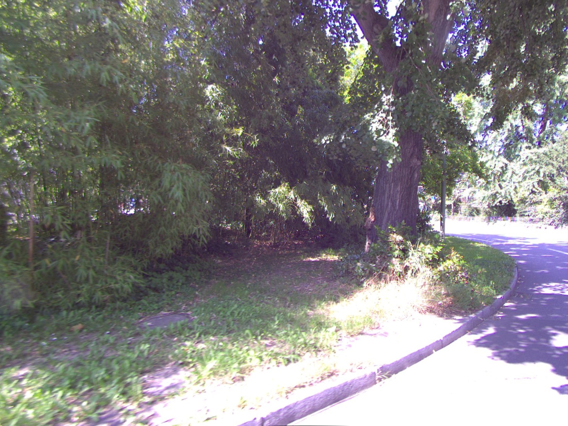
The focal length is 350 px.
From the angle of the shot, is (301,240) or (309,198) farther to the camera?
(301,240)

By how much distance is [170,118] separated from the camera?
5.44 metres

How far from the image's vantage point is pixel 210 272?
631 centimetres

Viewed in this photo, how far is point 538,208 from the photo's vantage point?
31.8 m

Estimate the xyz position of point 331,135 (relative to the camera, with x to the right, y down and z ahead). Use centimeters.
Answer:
(103, -162, 752)

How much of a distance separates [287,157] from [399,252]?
528 centimetres

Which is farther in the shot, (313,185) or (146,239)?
(313,185)

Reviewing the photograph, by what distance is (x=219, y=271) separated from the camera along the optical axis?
6479 mm

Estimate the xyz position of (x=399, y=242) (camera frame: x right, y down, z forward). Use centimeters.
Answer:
(200, 50, 592)

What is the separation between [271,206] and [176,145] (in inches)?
129

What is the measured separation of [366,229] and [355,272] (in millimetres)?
1448

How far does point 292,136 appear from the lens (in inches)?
416

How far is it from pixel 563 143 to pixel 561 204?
546cm

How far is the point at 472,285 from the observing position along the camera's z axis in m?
6.09

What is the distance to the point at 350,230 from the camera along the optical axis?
13.1 m

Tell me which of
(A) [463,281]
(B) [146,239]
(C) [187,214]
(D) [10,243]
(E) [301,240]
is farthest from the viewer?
(E) [301,240]

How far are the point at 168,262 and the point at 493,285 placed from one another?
6.06m

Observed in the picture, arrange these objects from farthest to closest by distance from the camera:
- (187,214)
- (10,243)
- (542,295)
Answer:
(542,295), (187,214), (10,243)

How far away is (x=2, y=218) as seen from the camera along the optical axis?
151 inches

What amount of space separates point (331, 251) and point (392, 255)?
4.15 meters

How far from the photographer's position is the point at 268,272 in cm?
651

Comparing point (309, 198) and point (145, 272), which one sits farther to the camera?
point (309, 198)

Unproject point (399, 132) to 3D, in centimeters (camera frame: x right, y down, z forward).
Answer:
(181, -122, 538)
